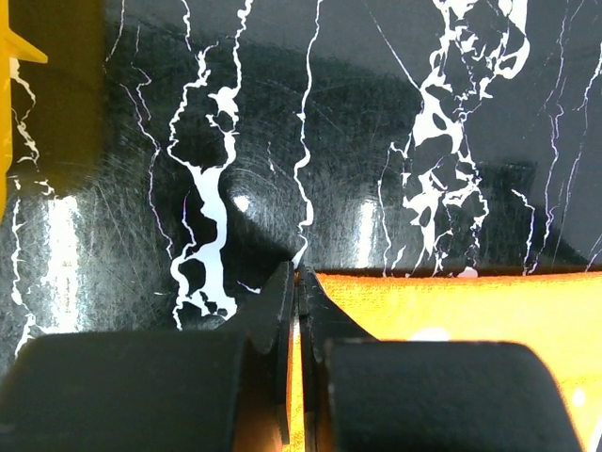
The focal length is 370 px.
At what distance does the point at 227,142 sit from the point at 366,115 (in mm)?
58

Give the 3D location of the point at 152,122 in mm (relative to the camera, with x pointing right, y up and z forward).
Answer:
(-51, 36, 124)

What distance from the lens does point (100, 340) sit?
34mm

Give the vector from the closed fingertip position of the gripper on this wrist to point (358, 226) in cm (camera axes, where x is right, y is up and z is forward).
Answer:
(2.6, 2.1, 1.1)

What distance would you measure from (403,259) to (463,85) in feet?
0.272

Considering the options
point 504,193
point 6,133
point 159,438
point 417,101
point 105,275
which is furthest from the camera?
point 504,193

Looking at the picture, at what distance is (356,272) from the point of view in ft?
0.542

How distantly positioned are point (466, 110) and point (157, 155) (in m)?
0.134

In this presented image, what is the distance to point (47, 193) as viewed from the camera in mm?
118

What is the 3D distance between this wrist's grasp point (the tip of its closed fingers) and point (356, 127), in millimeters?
66

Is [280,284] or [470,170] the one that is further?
[470,170]

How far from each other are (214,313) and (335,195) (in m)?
0.068

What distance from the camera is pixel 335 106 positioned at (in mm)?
145

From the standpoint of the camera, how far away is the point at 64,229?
12.2 cm

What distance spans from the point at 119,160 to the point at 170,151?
0.055ft

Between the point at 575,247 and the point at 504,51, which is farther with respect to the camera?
the point at 575,247

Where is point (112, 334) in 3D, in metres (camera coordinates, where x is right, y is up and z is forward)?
(-0.018, -0.010, 0.034)

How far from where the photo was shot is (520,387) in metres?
0.031

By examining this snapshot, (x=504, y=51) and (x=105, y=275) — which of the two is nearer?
(x=105, y=275)

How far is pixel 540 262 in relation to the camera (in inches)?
8.09

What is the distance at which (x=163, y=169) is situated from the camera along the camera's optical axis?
12.9 centimetres

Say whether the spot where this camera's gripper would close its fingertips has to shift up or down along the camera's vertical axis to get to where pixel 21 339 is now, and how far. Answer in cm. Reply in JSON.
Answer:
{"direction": "down", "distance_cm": 1.9}

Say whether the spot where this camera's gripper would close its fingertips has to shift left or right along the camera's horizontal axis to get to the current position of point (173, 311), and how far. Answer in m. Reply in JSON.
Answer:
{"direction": "left", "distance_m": 0.048}

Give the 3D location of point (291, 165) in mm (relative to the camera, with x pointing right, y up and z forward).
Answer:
(-4, 25, 144)

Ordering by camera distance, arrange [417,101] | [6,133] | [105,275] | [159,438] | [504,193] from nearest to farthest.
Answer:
[159,438], [6,133], [105,275], [417,101], [504,193]

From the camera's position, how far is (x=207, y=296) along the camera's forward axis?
14.4 cm

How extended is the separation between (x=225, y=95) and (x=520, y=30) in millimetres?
140
